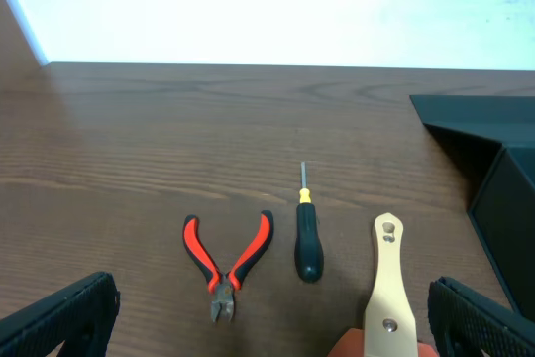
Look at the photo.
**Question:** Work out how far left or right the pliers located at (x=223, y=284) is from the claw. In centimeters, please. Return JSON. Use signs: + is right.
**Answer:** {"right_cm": -4.0}

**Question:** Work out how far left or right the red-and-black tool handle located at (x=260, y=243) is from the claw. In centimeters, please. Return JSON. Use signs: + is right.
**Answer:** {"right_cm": -1.2}

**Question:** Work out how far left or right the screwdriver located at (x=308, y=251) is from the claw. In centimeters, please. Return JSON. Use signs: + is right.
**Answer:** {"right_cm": 2.8}

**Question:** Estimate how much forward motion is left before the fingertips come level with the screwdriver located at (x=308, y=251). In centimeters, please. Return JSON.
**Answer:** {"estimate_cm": 14.2}

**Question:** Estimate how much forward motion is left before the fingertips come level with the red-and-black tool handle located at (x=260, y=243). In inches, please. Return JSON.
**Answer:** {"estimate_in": 6.2}

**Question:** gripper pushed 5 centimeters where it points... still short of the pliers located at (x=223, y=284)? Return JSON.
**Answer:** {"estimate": true}

